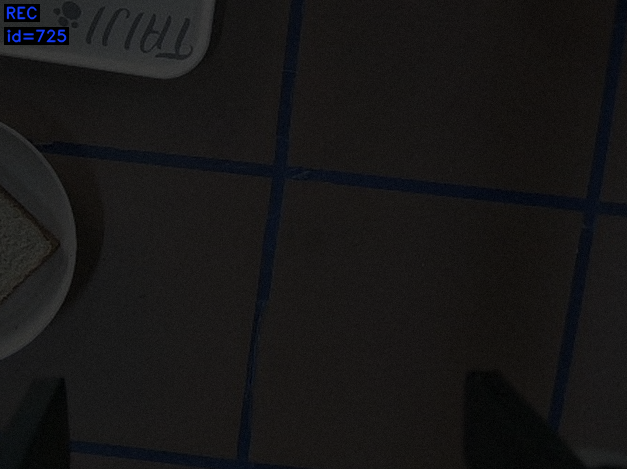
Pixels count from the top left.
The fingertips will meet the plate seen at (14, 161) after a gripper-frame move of 0.16 meters to the left, 0.02 meters up and 0.34 meters forward.
